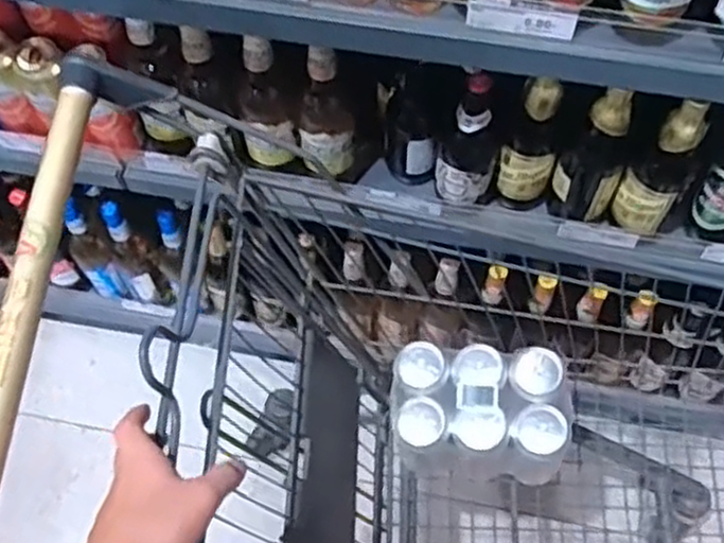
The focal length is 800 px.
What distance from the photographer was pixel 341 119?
101.9 cm

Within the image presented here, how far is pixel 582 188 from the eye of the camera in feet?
3.35

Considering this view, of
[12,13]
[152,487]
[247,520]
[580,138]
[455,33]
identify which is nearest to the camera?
[152,487]

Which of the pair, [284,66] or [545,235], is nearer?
[284,66]

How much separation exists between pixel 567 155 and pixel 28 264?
670mm

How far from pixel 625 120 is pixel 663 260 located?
249mm

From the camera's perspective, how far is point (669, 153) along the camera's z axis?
3.053ft

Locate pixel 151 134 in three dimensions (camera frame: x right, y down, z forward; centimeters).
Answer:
(-29.4, -19.2, 112.3)

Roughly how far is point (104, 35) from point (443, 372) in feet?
2.06

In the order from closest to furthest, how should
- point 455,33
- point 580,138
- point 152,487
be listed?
point 152,487 < point 455,33 < point 580,138

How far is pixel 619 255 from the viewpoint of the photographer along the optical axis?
1082 millimetres

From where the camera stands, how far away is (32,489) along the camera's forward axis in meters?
1.55

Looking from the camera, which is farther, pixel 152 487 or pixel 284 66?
pixel 284 66

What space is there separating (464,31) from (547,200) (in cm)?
36.4

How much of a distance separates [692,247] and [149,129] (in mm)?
755

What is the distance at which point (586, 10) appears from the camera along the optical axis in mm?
755

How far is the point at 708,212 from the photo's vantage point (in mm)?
1034

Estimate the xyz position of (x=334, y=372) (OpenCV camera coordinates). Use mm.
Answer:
(-30, 109, 863)

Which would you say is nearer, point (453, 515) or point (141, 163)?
point (453, 515)

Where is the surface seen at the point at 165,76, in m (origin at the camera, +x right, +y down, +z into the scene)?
(-0.249, -0.247, 1.022)

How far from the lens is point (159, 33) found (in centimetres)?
97.1

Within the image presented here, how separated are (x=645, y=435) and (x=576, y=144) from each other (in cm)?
39.8

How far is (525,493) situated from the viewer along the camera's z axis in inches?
40.80
